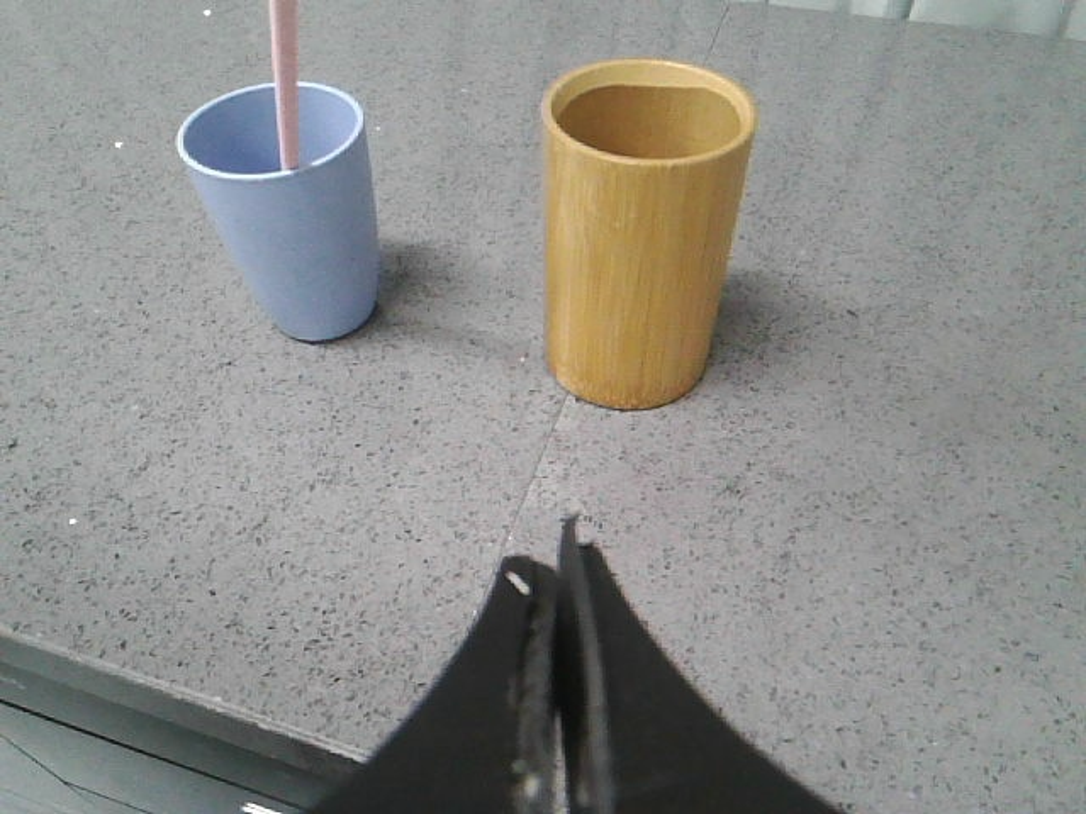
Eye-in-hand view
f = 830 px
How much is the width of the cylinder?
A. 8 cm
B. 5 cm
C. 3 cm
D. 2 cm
A

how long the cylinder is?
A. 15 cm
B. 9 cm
A

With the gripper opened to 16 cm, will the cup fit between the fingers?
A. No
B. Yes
B

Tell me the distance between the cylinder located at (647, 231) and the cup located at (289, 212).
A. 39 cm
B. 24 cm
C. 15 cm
C

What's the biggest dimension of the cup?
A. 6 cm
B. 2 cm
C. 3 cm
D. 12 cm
D

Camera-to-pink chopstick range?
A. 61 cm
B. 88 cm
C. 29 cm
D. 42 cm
C

